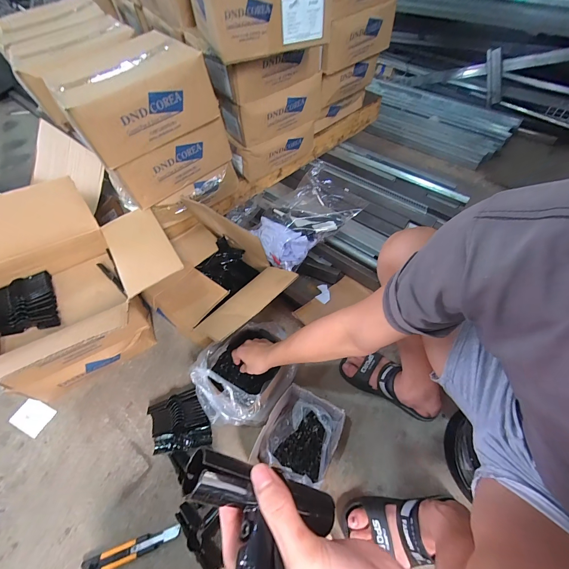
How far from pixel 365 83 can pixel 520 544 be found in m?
1.373

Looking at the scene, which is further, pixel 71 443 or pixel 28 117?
pixel 28 117

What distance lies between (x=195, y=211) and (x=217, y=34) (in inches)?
16.47

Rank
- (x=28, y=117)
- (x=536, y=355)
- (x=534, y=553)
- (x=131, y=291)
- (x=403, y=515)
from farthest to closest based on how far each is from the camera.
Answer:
(x=28, y=117) → (x=131, y=291) → (x=403, y=515) → (x=534, y=553) → (x=536, y=355)

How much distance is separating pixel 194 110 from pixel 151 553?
95.9cm

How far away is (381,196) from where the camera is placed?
3.573 feet

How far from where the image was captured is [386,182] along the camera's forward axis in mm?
1147

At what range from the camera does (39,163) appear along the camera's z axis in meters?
0.998

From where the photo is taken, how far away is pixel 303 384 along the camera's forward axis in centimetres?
76.0

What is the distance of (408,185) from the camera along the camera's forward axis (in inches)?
44.67

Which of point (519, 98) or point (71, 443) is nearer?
point (71, 443)

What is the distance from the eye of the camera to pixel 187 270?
32.87 inches

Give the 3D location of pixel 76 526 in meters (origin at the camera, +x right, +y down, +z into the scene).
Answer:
(-0.440, 0.512, 0.602)

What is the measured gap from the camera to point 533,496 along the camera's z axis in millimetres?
385

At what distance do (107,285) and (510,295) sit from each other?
0.847 m

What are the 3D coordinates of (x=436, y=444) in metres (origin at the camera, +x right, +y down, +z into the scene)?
(0.360, 0.379, 0.676)

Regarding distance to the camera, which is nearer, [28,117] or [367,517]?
[367,517]

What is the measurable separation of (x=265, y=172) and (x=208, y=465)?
3.244 ft

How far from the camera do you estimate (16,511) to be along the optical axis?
0.620 meters

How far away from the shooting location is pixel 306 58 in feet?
2.493

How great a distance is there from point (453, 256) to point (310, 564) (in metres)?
0.273

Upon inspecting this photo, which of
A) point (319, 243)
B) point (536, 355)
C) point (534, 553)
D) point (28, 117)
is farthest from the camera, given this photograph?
point (28, 117)

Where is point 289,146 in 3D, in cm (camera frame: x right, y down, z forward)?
(1.6, -46.8, 96.5)
